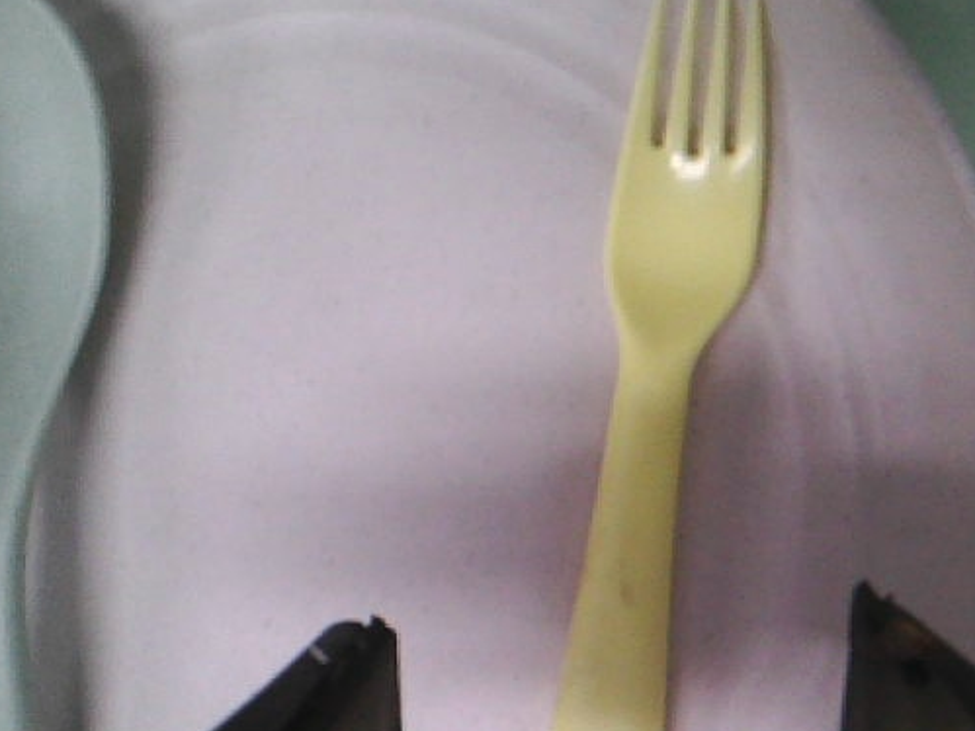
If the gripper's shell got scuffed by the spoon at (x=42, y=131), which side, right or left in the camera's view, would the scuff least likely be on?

right

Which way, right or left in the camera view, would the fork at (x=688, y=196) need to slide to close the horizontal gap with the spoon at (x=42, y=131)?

left

